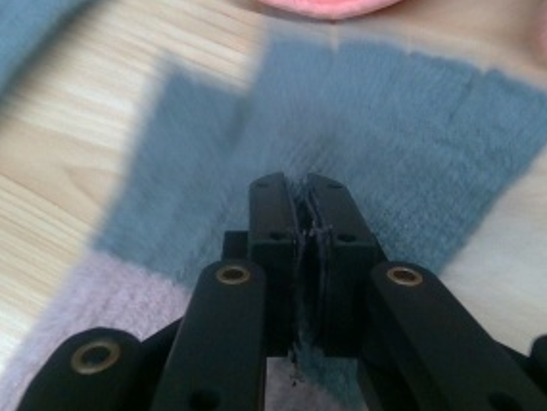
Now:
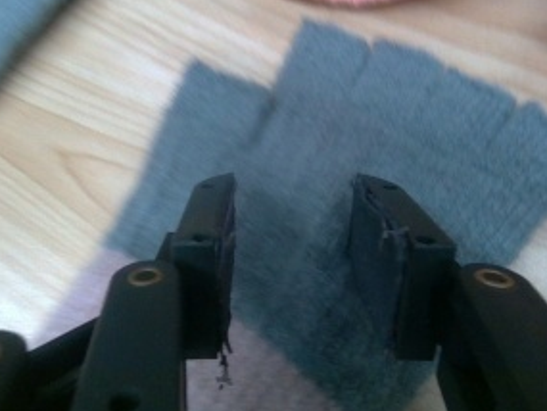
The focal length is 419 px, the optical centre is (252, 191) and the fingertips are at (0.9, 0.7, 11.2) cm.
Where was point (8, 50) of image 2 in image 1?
[8, 76]
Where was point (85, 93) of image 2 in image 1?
[87, 111]
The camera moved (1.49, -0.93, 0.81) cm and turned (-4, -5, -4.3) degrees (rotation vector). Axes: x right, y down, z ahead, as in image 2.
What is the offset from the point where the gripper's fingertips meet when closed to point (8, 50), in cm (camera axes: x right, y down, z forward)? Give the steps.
In image 1: (8, 76)
Lens distortion: small
With the camera's turn undone = (8, 76) rotated by (4, 5, 4.3) degrees = (60, 33)
Shift in x = 60 - 8 = 52 px
Pixels from centre = 60 - 252 = -192 px
Depth = (focal length * move right - pixels from centre * move ahead) / shift = (419 * 1.49 - (-192) * 0.81) / 52 = (624.31 - (-155.52)) / 52 = 779.83 / 52 = 15.0 cm
Right of the camera = (x - centre x) * depth / focal length = (8 - 252) * 15.0 / 419 = -8.7 cm
Down from the camera = (y - centre y) * depth / focal length = (50 - 191) * 15.0 / 419 = -5.0 cm
Offset = (right, down, depth) - fingertips = (-8.7, -5.0, 15.0) - (0.9, 0.7, 11.2) = (-9.6, -5.7, 3.8) cm
Between the fingers? no
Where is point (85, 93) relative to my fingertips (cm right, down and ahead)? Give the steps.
In image 1: (87, 111)
Lens distortion: small
With the camera's turn undone = (87, 111) rotated by (4, 5, 4.3) degrees = (133, 72)
Shift in x = 133 - 85 = 48 px
Pixels from centre = 133 - 252 = -119 px
Depth = (focal length * move right - pixels from centre * move ahead) / shift = (419 * 1.49 - (-119) * 0.81) / 48 = (624.31 - (-96.39)) / 48 = 720.7 / 48 = 15.0 cm
Right of the camera = (x - centre x) * depth / focal length = (85 - 252) * 15.0 / 419 = -6.0 cm
Down from the camera = (y - centre y) * depth / focal length = (93 - 191) * 15.0 / 419 = -3.5 cm
Offset = (right, down, depth) - fingertips = (-6.0, -3.5, 15.0) - (0.9, 0.7, 11.2) = (-6.9, -4.2, 3.8) cm
Between the fingers? no
